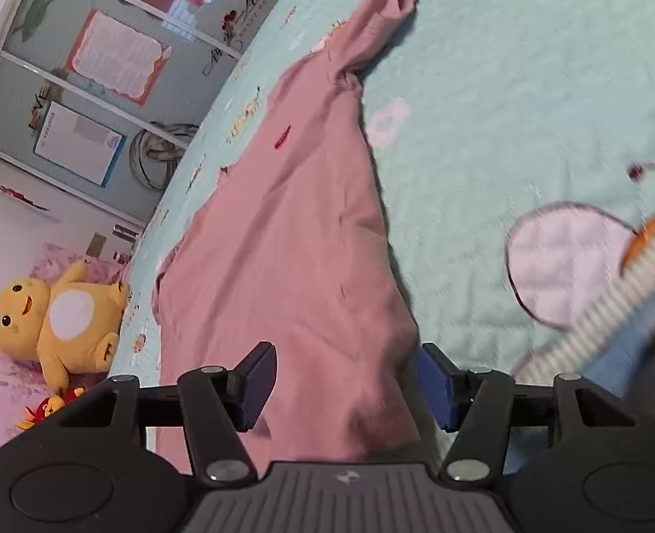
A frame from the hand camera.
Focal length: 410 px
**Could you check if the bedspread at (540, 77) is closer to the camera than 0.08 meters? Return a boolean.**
False

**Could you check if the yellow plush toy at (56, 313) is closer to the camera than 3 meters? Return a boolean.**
True

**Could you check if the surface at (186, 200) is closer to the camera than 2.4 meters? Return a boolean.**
True

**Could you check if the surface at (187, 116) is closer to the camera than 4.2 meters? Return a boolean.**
True

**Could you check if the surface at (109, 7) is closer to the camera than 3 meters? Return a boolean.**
True

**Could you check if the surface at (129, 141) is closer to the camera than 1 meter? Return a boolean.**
False

